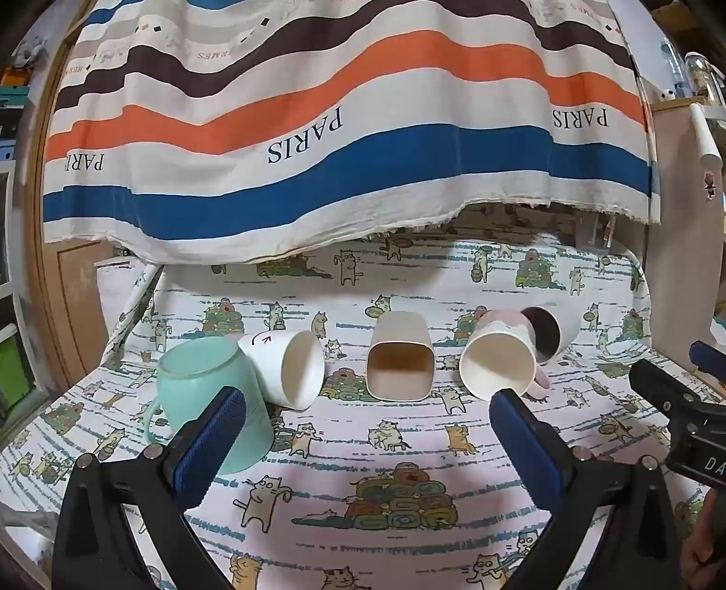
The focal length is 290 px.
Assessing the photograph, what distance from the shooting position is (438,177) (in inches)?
11.29

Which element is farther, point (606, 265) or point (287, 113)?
point (606, 265)

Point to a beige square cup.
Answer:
(400, 357)

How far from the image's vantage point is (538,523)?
122mm

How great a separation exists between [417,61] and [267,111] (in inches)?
8.31

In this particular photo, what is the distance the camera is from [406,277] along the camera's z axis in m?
0.406

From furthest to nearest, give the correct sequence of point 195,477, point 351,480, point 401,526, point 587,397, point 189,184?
point 189,184 → point 587,397 → point 351,480 → point 401,526 → point 195,477

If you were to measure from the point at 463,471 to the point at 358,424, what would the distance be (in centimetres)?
10.5

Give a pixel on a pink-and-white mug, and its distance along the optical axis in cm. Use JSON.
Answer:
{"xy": [502, 361], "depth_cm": 28.2}

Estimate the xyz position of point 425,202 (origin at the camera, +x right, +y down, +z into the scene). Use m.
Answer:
(0.066, -0.098, 0.291)

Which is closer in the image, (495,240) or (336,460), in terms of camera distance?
(336,460)

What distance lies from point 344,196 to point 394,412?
22.6 centimetres

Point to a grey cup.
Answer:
(553, 332)

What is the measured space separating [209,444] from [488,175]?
1.332 ft

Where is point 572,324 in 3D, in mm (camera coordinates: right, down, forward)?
(299, 39, 335)

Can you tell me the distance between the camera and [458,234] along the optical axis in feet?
1.520

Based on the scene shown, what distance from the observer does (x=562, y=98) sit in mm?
332

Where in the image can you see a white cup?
(286, 367)

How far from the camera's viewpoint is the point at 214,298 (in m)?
0.407

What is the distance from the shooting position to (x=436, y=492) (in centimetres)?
16.8

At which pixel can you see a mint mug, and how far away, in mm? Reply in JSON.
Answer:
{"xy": [196, 384], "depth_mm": 166}

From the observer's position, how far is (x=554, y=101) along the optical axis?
0.342m
